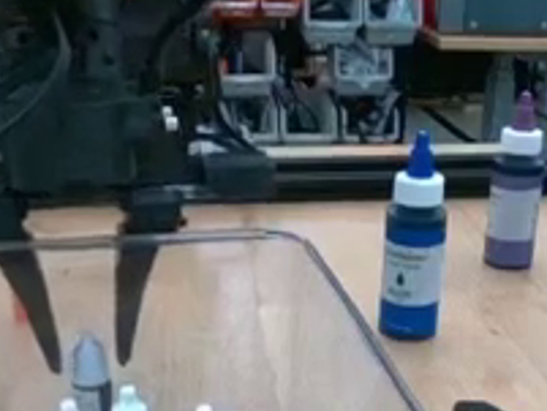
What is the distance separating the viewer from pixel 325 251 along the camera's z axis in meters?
0.639

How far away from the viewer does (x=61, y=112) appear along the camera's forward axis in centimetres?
33.6

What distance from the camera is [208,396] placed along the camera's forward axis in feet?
1.180

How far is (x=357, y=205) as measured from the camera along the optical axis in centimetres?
74.3

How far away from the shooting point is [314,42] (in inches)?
87.80

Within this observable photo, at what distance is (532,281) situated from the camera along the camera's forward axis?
586mm

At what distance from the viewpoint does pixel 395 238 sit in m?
0.491

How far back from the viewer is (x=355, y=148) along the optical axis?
0.872 metres

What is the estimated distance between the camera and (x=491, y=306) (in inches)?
21.71
